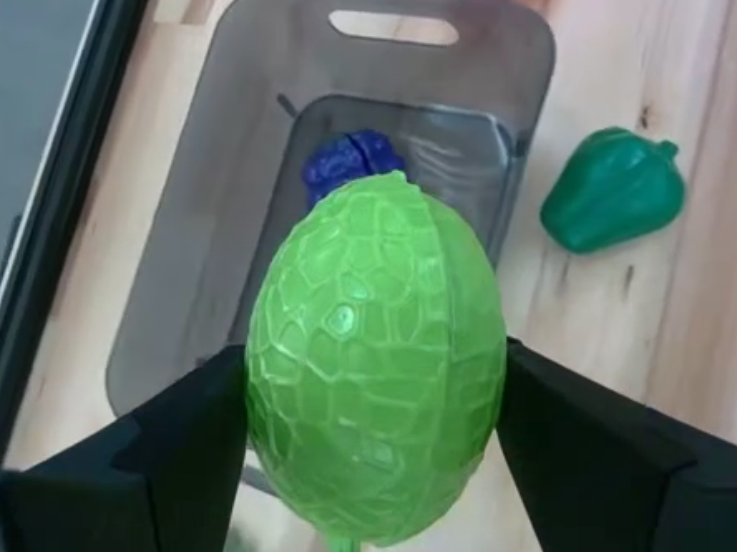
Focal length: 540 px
<question>The point at (x=634, y=106) and the point at (x=170, y=5): which of them is farther from the lens?</question>
<answer>the point at (x=170, y=5)</answer>
<question>Determine whether the light green melon at (x=374, y=355) is positioned farther from the camera than the point at (x=385, y=125). (yes/no)</question>
<answer>no</answer>
<question>Which object lies further away from the lens, the point at (x=122, y=98) or the point at (x=493, y=287)?</question>
<answer>the point at (x=122, y=98)</answer>
<question>In this picture, how far from the camera is the point at (x=321, y=455)?</question>
<answer>8.3 cm</answer>
<question>Distance of the point at (x=286, y=403) from the lens?</question>
<answer>8.5 cm</answer>
